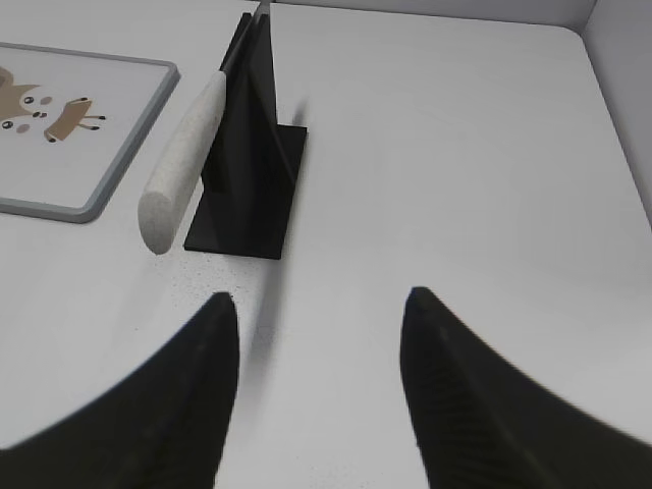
Left or right of the claw is the handle?
1. right
2. left
2.
Estimate the distance from the camera to the handle.
1. 108 mm
2. 373 mm
3. 247 mm
4. 163 mm
3.
